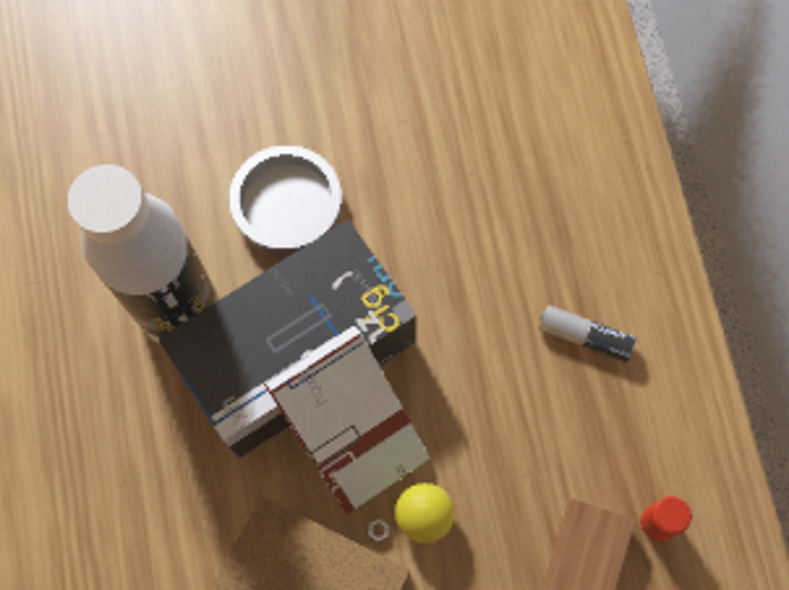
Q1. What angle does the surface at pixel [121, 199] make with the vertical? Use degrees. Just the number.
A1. 90

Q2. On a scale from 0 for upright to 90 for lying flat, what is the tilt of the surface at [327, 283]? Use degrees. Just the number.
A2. 90

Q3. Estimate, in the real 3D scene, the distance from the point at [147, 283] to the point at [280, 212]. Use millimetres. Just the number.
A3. 126

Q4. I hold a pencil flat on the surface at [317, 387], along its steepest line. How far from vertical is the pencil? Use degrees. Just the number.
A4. 46

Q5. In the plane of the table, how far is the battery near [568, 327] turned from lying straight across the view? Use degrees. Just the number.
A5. 22

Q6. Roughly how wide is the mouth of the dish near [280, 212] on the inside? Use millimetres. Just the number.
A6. 50

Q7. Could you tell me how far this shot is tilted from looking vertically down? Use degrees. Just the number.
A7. 19

